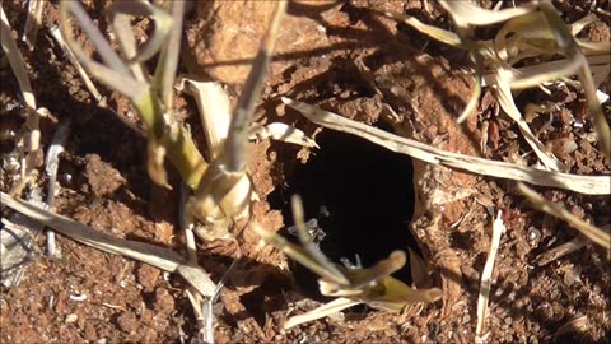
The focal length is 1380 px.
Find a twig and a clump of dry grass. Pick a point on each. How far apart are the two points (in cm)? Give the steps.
Twig: pixel (52, 175), depth ≈ 20.0 cm
Clump of dry grass: pixel (345, 279), depth ≈ 18.2 cm
Difference across the image ≈ 4.4 cm
Depth difference = 20.0 - 18.2 = 1.8 cm
Distance = √(difference across the image² + depth difference²) = √(4.4² + 1.8²) = 4.8 cm
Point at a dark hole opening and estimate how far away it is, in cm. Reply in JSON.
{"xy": [353, 200], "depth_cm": 23.8}
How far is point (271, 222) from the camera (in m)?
0.203
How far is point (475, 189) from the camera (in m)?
0.197
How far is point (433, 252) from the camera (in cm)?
19.8
